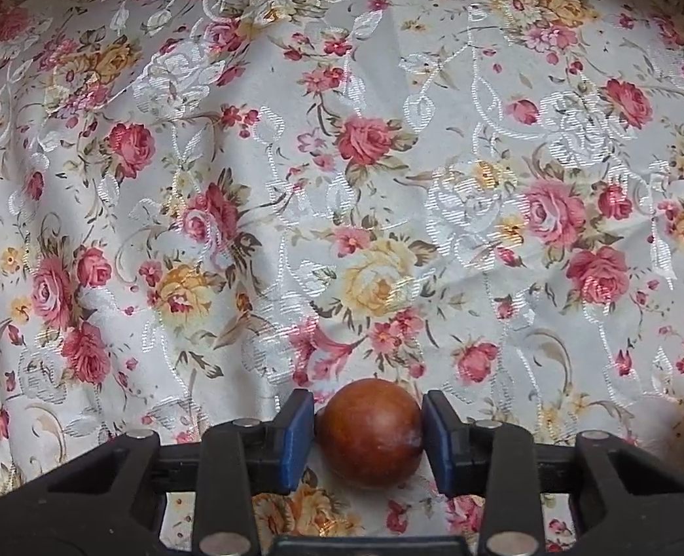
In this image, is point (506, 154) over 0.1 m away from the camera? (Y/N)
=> Y
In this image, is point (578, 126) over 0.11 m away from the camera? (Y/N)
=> Y
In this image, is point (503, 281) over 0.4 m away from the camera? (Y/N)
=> N
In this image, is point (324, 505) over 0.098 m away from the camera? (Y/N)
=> Y
